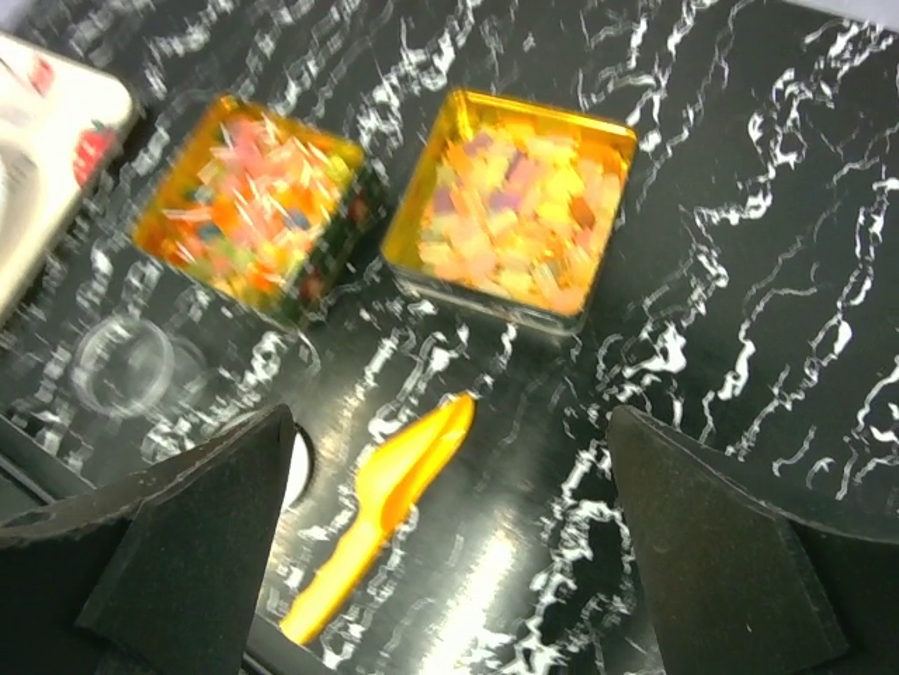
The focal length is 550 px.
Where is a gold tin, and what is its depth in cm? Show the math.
Position in the image: (600, 144)
Opposite edges: (476, 306), (536, 105)
Span in the image = √((536 - 476)² + (306 - 105)²) = 210 px
Physical span ≈ 18.0 cm
Distance = focal length × physical span / span in the image = 550 × 18.0 / 210 = 47.1 cm
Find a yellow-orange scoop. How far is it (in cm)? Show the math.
Position in the image: (395, 477)
Opposite edges: (281, 629), (451, 401)
Span in the image = √((451 - 281)² + (629 - 401)²) = 284 px
Physical span ≈ 22.0 cm
Distance = focal length × physical span / span in the image = 550 × 22.0 / 284 = 42.6 cm
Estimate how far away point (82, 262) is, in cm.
55.9
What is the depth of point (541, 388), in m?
0.45
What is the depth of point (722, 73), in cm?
49.6
